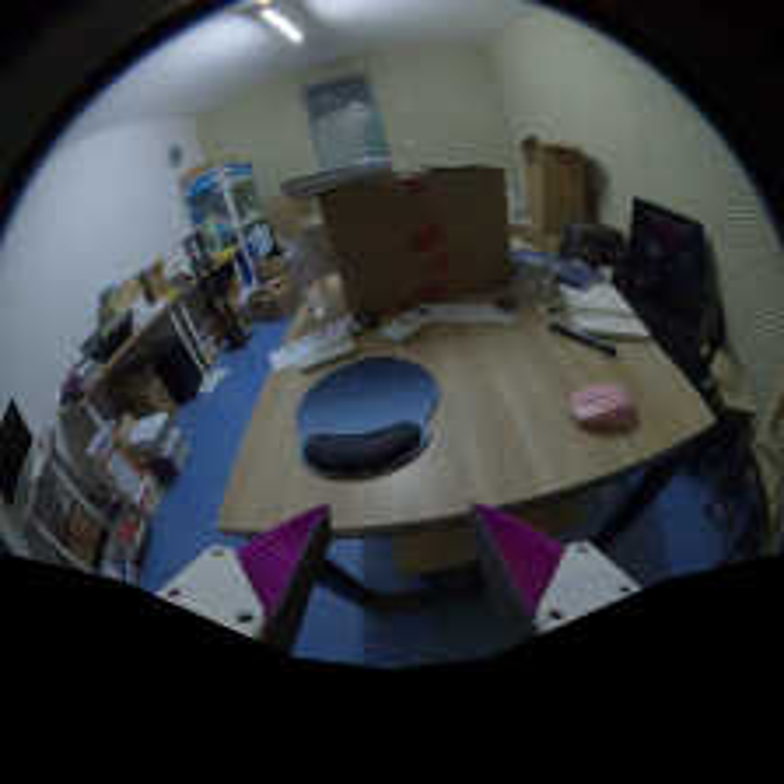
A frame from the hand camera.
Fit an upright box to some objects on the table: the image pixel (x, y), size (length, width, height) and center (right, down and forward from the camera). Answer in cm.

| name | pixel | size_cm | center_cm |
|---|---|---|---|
| pink computer mouse | [610, 407] | [10.6, 5.1, 3.5] | [29.1, 2.3, 34.4] |
| blue mouse pad | [365, 418] | [23.8, 22.0, 2.2] | [-3.9, 2.3, 45.7] |

